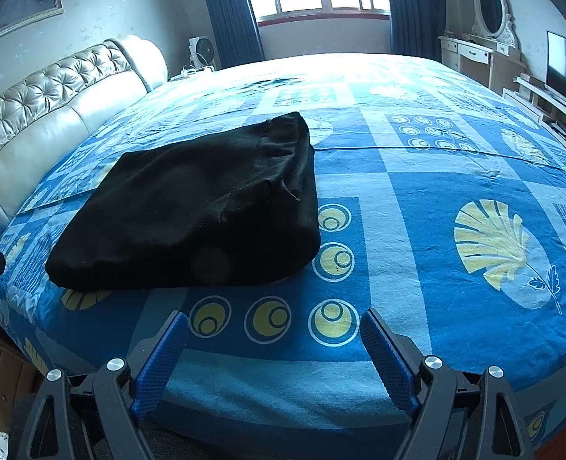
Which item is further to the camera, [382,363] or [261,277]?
[261,277]

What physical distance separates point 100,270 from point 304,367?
18.7cm

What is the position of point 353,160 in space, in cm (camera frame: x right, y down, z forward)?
(8.7, -8.6, 28.8)

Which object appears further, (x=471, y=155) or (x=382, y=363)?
(x=471, y=155)

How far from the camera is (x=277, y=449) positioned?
0.101 meters

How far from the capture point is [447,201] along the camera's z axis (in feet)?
0.707

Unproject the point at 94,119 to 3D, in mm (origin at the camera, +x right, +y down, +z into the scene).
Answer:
(-969, -604, 904)

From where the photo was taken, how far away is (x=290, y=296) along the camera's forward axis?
0.174m

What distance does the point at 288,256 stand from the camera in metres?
0.171

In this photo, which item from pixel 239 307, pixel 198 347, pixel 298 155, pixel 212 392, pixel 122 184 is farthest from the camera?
pixel 122 184

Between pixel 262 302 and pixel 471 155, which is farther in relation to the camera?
pixel 471 155

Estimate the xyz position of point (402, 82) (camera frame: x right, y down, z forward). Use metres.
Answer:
(0.357, -0.448, 0.577)

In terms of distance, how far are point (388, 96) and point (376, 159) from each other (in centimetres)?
31.6

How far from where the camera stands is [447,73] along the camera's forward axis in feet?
2.503

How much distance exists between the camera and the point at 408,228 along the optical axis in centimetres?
20.0

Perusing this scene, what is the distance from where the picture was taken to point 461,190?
22.3cm

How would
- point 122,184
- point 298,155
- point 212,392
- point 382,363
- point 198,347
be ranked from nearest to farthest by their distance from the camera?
point 382,363 < point 212,392 < point 198,347 < point 298,155 < point 122,184

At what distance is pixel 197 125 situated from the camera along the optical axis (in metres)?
0.500

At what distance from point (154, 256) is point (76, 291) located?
5.95 inches

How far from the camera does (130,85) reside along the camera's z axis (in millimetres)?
1122

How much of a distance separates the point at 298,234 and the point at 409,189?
152 millimetres

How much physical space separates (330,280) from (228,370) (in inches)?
3.83

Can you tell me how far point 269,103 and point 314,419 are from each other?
0.580 metres
